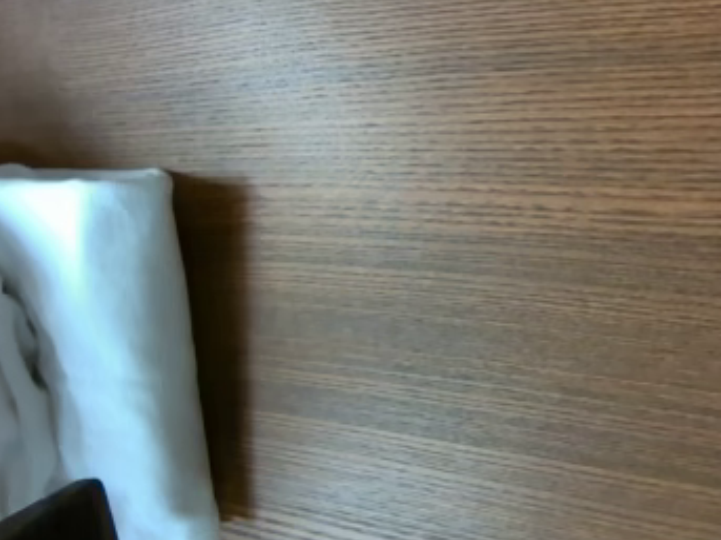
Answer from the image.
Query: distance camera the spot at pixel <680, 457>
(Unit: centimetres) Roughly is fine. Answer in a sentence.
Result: The camera sees the spot at pixel <680, 457> at a depth of 21 centimetres.
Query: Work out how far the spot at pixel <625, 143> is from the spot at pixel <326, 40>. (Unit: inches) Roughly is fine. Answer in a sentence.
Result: The 3D distance between the spot at pixel <625, 143> and the spot at pixel <326, 40> comes to 4 inches.
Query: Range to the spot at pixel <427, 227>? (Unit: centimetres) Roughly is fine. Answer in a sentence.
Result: The spot at pixel <427, 227> appears at a camera distance of 24 centimetres.
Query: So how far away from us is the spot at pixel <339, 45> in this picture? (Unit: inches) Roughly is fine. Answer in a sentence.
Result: Measured from the camera, the spot at pixel <339, 45> is 10 inches away.
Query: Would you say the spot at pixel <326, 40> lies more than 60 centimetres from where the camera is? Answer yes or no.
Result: No.
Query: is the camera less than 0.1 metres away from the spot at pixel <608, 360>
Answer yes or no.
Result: No.
